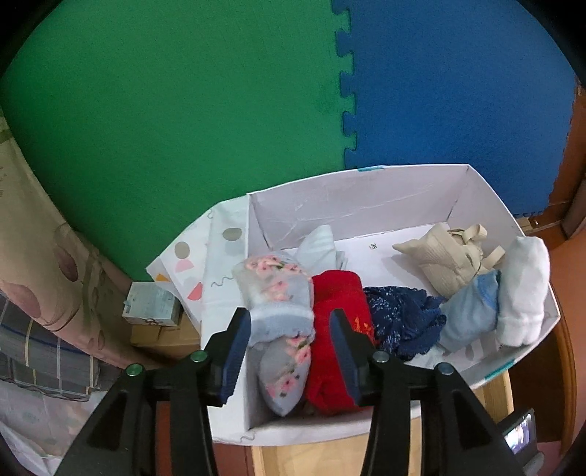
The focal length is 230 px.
> farther from camera: the surface at [218, 366] or the surface at [368, 112]?
The surface at [368, 112]
> Find the depth of the surface at [407, 259]. Report lengths in centimeters. Round it.
27 centimeters
> What's the camera's distance to the surface at [145, 102]? Report lengths in centimeters. Round it.
25 centimeters
> What's the length of the vector from the surface at [218, 366] to the surface at [368, 112]? Report lengths in centimeters. Round it.
40 centimeters
> How far is the surface at [230, 109] from where the picture was taken? Report lengths in centimeters. Round it.
30 centimeters
> Is the surface at [451, 114] further back in the scene than the surface at [171, 308]?
No
> How far is the surface at [451, 114] from the surface at [230, 109]? Report lengths in centimeters. Round it.
41 centimeters
